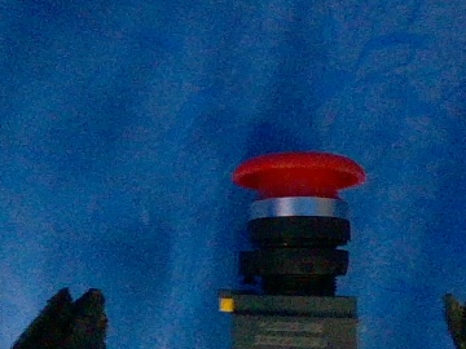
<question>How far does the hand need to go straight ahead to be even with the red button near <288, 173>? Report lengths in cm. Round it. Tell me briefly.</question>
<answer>6 cm ahead.</answer>
